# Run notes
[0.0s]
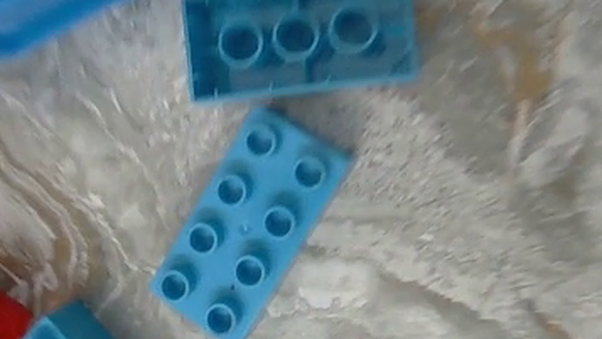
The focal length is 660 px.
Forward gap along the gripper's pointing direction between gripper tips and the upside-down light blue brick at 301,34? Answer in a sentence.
For the fingertips to be even with the upside-down light blue brick at 301,34, the arm must advance 10.6 cm.
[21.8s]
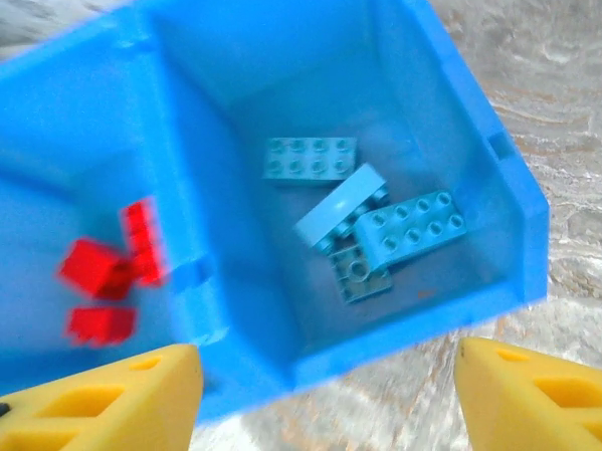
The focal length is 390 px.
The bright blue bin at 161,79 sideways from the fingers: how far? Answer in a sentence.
The lateral shift required before the jaws line up with the bright blue bin at 161,79 is 8.8 cm left.
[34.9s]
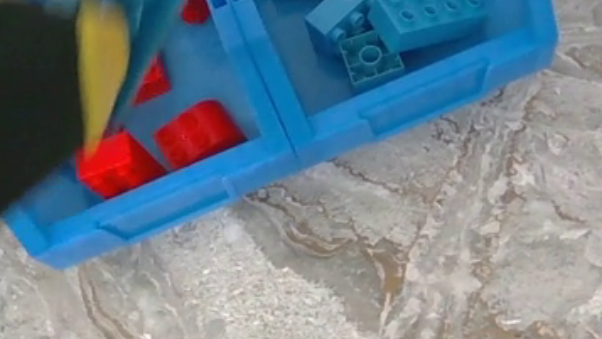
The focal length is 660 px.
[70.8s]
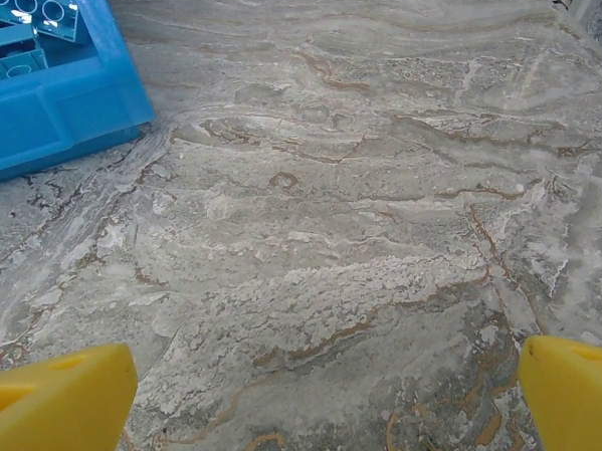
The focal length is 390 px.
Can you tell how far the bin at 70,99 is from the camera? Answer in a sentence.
In this image, the depth of the bin at 70,99 is roughly 17.5 cm.
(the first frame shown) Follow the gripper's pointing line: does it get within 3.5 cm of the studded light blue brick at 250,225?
no
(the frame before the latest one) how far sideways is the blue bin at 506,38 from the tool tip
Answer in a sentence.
The left-right offset of the blue bin at 506,38 with respect to the end effector is 12.1 cm right.
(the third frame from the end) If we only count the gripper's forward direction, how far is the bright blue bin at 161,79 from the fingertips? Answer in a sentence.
The along-axis distance from the fingertips to the bright blue bin at 161,79 works out to 15.3 cm.
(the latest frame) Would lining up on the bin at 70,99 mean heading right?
no
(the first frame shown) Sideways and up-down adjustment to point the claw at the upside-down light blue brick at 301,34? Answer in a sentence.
To face the upside-down light blue brick at 301,34 head-on, the hand should translate 0.5 cm right and 0.4 cm up.
